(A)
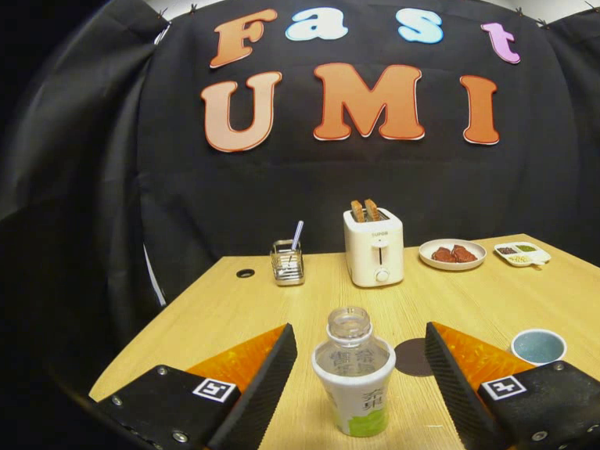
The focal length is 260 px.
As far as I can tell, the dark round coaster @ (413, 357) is 314mm from the camera.
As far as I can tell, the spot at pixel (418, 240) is 764mm from the camera.
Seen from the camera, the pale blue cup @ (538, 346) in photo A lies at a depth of 178mm.
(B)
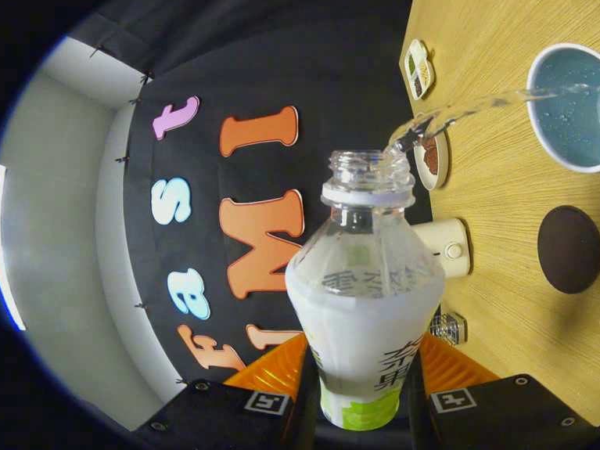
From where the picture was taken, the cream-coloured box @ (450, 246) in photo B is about 386mm away.
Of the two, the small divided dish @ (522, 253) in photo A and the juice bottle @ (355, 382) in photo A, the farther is the small divided dish.
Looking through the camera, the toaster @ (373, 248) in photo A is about 499mm away.
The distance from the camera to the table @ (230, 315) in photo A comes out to 492mm.
